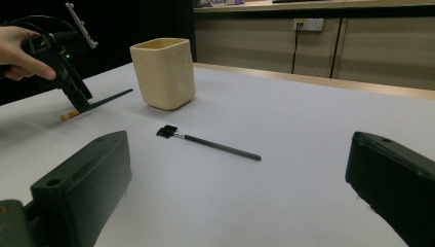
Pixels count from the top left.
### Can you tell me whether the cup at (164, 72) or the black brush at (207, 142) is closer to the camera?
The black brush

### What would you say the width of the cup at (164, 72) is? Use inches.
4 in

